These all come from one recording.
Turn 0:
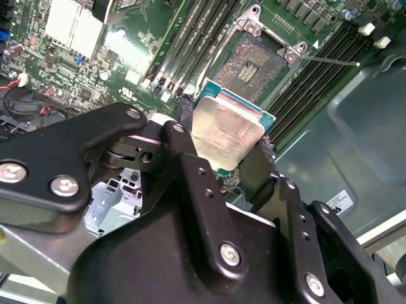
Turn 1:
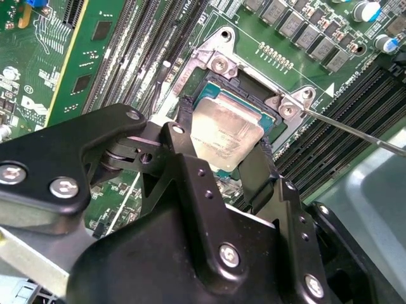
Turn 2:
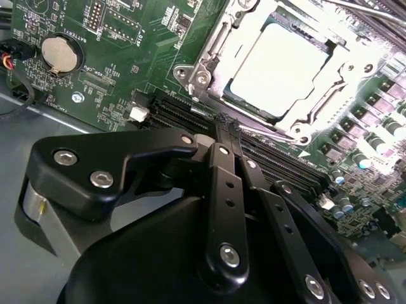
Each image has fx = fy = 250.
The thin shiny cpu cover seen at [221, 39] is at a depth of 13.4 cm.
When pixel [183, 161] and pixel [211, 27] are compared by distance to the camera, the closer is pixel [183, 161].
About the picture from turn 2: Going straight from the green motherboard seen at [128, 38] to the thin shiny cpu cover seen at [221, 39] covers 5.3 cm.
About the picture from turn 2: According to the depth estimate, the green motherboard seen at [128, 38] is 14.2 cm from the camera.
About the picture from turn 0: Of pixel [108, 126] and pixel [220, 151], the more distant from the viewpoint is pixel [220, 151].
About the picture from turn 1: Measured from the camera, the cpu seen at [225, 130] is 14.4 cm away.
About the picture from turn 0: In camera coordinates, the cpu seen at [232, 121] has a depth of 14.1 cm.
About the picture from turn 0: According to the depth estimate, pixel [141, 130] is 10.4 cm from the camera.
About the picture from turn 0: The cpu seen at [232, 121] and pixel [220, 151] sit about 2.2 cm from each other.
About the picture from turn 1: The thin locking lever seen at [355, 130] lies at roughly 10.6 cm from the camera.
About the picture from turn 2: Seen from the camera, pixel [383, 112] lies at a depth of 15.2 cm.
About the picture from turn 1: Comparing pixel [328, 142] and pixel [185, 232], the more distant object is pixel [328, 142].
